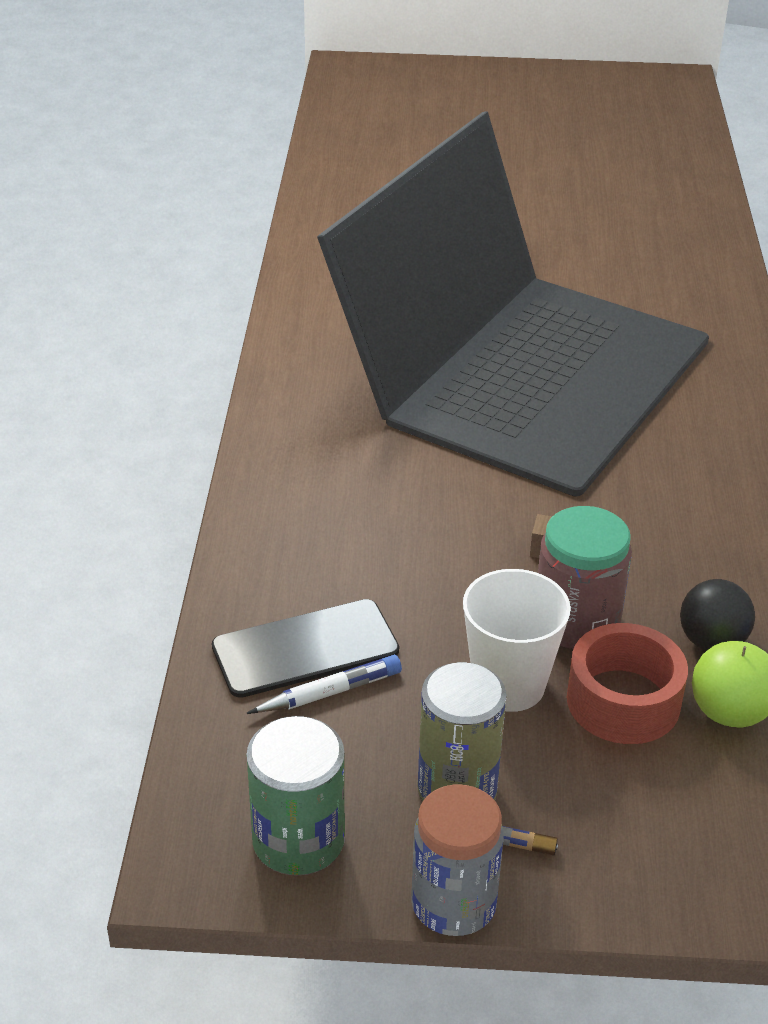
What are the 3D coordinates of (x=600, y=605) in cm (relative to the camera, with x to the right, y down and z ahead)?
(19.3, 8.3, 134.3)

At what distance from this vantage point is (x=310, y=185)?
2067 mm

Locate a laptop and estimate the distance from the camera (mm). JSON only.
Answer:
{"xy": [491, 325], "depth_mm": 1780}

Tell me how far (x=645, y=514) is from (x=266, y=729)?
1.785 ft

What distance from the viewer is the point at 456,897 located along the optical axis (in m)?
1.11

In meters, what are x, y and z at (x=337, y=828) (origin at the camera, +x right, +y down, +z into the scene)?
(-0.036, 0.246, 1.173)

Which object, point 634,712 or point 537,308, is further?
point 537,308

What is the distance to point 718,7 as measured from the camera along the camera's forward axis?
2.34 m

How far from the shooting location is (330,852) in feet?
3.87

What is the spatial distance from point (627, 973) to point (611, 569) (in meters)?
0.35

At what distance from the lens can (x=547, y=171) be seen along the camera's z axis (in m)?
2.11

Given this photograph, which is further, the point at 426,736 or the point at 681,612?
the point at 681,612

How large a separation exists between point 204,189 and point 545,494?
85.67 inches

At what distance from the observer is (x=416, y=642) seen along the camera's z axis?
138.8cm

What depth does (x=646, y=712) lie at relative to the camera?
4.173ft

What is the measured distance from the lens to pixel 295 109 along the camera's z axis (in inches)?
151.83

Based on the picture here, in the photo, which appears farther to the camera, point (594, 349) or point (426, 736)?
point (594, 349)

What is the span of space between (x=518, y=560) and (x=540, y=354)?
34.6 cm
